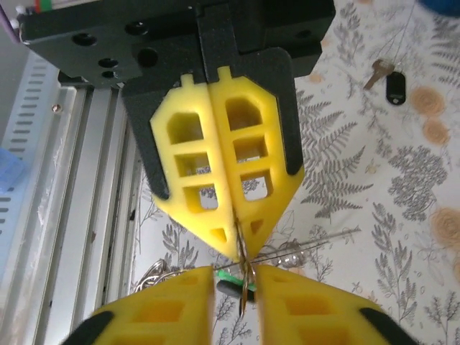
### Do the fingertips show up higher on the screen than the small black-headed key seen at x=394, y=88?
No

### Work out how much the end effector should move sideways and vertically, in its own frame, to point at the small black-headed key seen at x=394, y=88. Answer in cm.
Right 19.1 cm; up 2.3 cm

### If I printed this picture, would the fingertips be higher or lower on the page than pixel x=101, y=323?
Higher

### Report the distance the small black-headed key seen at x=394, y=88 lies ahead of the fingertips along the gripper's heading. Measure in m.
0.266 m

